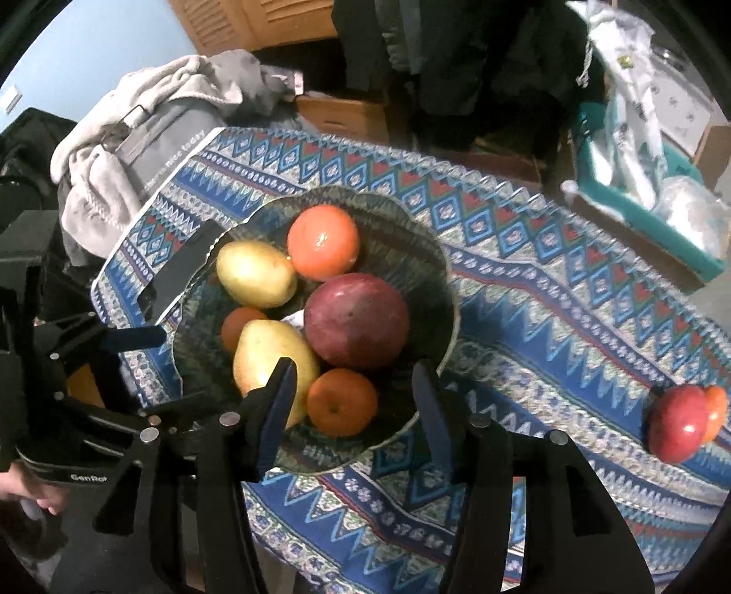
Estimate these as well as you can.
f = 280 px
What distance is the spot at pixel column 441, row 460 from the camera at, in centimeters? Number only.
7.2

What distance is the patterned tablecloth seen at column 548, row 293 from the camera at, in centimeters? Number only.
18.2

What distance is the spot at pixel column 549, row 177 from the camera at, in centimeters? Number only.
45.3

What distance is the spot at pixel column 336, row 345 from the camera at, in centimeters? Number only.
17.8

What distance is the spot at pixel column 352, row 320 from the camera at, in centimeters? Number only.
17.7

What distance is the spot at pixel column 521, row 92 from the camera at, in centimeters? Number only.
33.6

